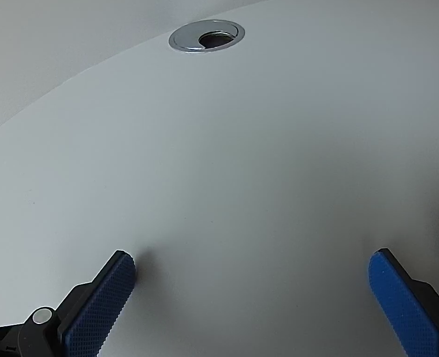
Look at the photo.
Question: what is distance of the bare white desk at (275, 145) to the camera
Report lengths in millimetres. Tell me briefly.
Answer: Roughly 154 millimetres from the viewpoint.

Question: Determine whether the spot at pixel (177, 183) or the spot at pixel (293, 12) is closer to the camera. Tell me briefly.
Answer: Pretty sure it's the spot at pixel (177, 183).

Question: Check whether the distance from the camera to the spot at pixel (363, 285) exceeds 200 millimetres. Return a boolean.
Answer: false

Question: From the camera's point of view, is the spot at pixel (432, 9) more than 130 millimetres away? Return a boolean.
Answer: true

Question: At what distance from the camera does the spot at pixel (166, 313) appear? Report lengths in millimetres. Tell me briefly.
Answer: 110 millimetres, roughly.

Question: the camera and the spot at pixel (20, 167) less than 300 millimetres apart? Return a boolean.
Answer: true

